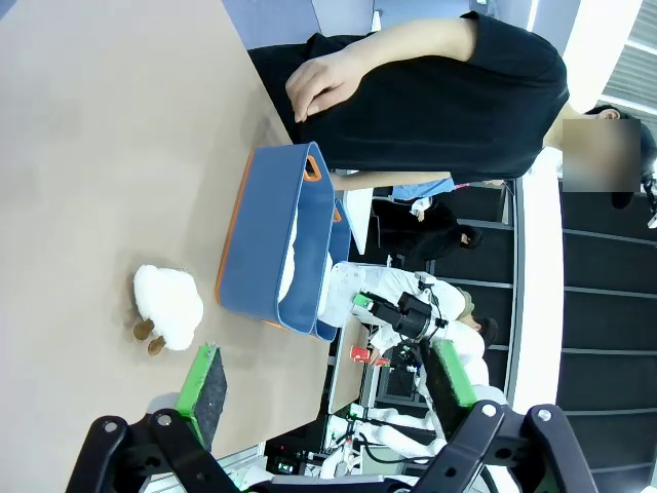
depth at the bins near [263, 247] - 0.49 m
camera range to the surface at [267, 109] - 0.59 m
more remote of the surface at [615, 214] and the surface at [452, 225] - the surface at [615, 214]
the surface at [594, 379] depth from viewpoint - 3.42 m
